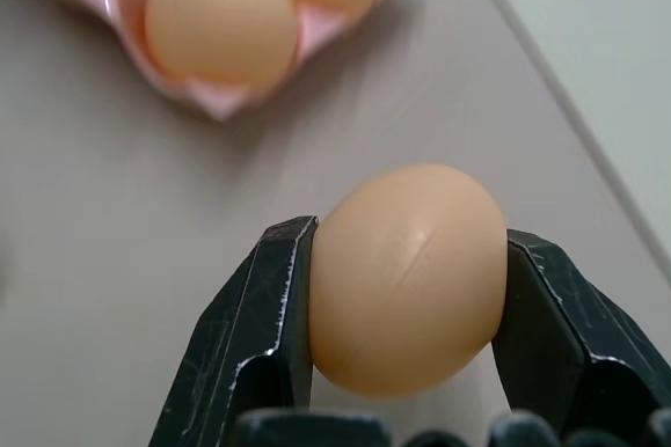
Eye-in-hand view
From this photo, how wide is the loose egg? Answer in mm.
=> 35 mm.
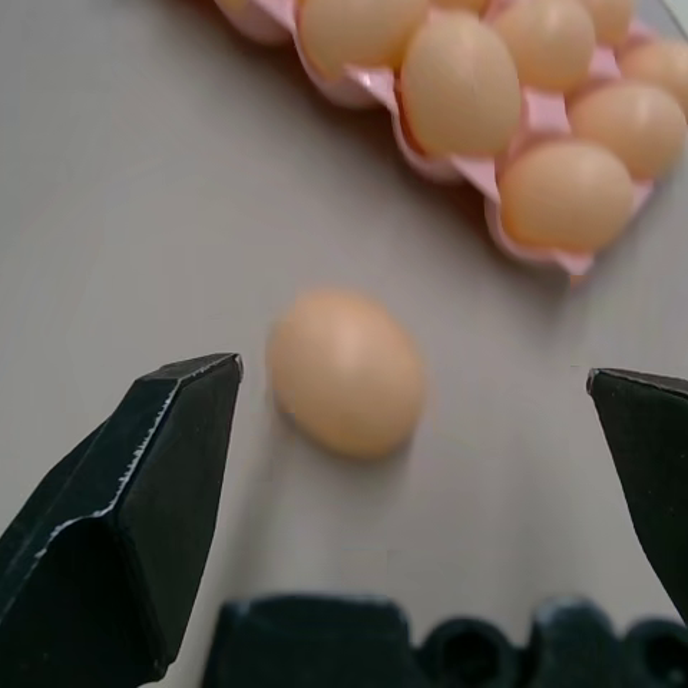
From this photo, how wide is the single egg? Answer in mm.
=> 45 mm.
